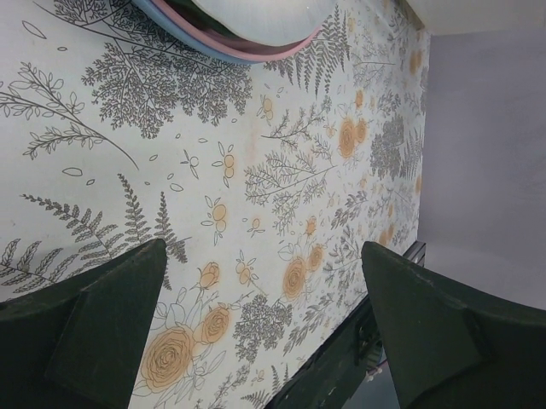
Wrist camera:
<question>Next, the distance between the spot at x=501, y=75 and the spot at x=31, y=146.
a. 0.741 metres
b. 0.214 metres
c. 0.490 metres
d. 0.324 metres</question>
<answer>a</answer>
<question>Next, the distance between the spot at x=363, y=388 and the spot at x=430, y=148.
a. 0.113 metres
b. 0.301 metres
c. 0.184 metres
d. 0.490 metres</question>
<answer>d</answer>
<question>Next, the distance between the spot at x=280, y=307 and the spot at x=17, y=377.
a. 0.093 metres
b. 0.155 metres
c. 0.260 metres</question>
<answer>c</answer>
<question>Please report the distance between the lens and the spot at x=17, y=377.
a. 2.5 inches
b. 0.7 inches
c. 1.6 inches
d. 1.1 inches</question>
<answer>a</answer>
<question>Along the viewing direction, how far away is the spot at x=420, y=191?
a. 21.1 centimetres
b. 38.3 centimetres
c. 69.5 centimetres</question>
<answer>c</answer>
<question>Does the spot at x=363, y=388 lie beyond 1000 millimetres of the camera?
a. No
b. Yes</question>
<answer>a</answer>
